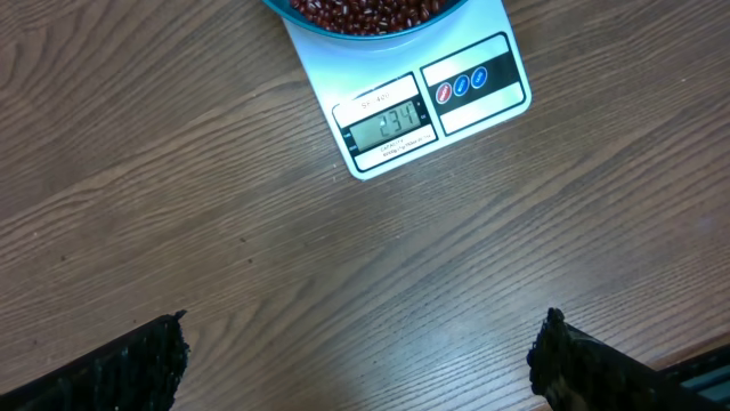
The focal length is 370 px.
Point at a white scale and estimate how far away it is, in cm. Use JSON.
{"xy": [416, 89], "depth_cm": 28.2}
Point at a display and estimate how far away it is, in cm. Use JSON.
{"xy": [394, 121], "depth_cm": 28.8}
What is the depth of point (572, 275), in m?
0.316
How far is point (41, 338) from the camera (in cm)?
34.0
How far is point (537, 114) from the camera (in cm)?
30.0
